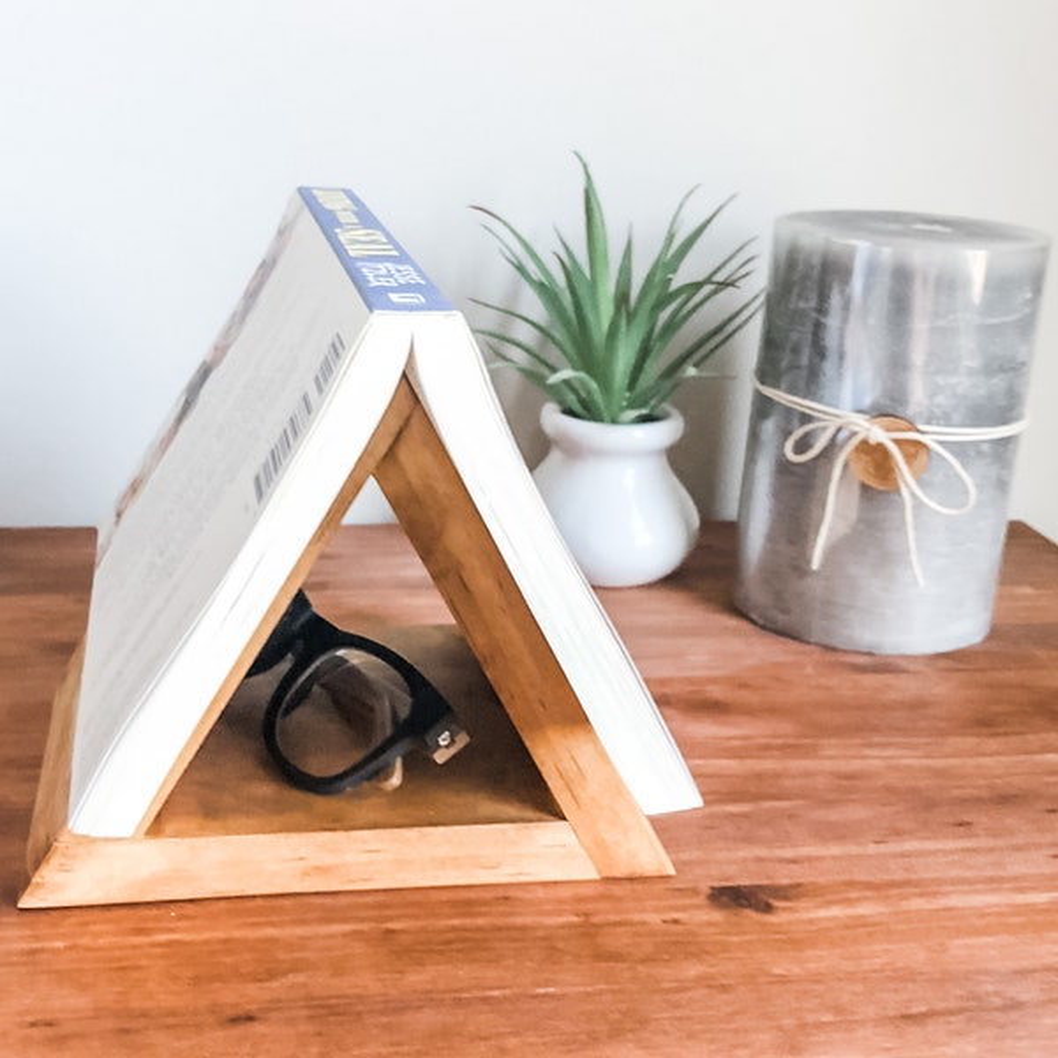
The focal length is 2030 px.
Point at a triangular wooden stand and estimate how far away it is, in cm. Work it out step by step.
Pixel: (401, 826)
Endpoints: (20, 900), (565, 678)
Size in pixels = √((565 - 20)² + (900 - 678)²) = 588 px
Physical size ≈ 15.3 cm
Depth = focal length × physical size / size in pixels = 2030 × 15.3 / 588 = 52.8 cm
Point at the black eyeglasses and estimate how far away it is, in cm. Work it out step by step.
Pixel: (348, 706)
Endpoints: (260, 653), (443, 762)
Size in pixels = √((443 - 260)² + (762 - 653)²) = 213 px
Physical size ≈ 6.0 cm
Depth = focal length × physical size / size in pixels = 2030 × 6.0 / 213 = 57.2 cm
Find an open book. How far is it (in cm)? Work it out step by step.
Pixel: (290, 485)
Endpoints: (67, 829), (469, 332)
Size in pixels = √((469 - 67)² + (829 - 332)²) = 639 px
Physical size ≈ 16.1 cm
Depth = focal length × physical size / size in pixels = 2030 × 16.1 / 639 = 51.1 cm
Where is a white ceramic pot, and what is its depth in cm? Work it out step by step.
Pixel: (618, 496)
Endpoints: (554, 404), (660, 577)
Size in pixels = √((660 - 554)² + (577 - 404)²) = 203 px
Physical size ≈ 7.1 cm
Depth = focal length × physical size / size in pixels = 2030 × 7.1 / 203 = 71.0 cm
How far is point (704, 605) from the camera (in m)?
0.716
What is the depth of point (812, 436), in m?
0.669
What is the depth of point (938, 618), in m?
0.678
